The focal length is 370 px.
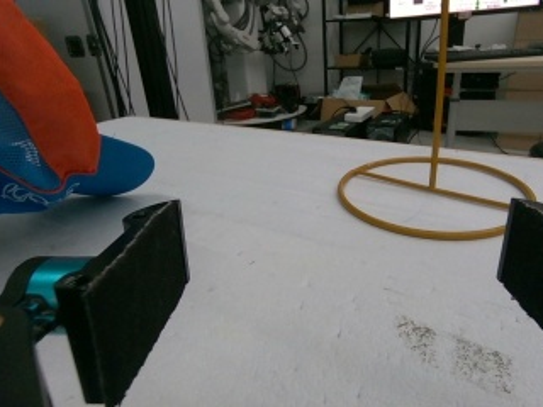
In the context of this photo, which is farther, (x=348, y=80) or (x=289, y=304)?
(x=348, y=80)

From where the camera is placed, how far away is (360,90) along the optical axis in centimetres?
269.6

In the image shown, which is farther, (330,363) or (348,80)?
(348,80)

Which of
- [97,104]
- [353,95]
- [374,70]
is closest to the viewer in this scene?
[97,104]

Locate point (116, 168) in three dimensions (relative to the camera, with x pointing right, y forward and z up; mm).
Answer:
(-125, 310, 28)

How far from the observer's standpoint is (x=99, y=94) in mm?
2095

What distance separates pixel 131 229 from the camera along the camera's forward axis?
0.08 metres

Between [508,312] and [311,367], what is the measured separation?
0.10 meters

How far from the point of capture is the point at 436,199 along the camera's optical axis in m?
0.29

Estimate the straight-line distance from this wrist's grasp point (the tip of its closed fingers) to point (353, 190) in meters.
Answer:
0.22

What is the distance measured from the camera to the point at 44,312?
6.7 cm

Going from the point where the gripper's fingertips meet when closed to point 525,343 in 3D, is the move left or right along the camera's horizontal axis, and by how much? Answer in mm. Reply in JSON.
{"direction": "right", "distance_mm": 96}

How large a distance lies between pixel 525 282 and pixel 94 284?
3.79 inches

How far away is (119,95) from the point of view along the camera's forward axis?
1.36m

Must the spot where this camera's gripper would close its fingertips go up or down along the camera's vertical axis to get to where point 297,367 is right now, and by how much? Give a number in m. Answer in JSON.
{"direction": "down", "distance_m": 0.065}

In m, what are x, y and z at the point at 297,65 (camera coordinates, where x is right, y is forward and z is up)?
(0.237, 3.234, 1.219)

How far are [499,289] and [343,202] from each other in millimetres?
134

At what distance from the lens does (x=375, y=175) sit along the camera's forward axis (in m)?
0.34

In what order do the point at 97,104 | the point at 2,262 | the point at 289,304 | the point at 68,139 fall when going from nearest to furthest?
the point at 289,304, the point at 68,139, the point at 2,262, the point at 97,104

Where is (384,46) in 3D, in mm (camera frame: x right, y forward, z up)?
(919, 2919, 1278)

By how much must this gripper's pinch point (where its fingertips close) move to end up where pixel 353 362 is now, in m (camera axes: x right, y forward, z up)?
(0.018, 0.048, -0.063)

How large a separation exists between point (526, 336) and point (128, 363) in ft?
0.56

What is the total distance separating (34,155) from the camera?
0.22m

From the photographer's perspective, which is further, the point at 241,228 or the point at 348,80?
the point at 348,80

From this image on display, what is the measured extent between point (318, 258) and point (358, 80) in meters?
2.67

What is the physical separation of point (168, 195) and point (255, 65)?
9.646 feet

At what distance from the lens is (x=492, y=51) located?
1305 mm
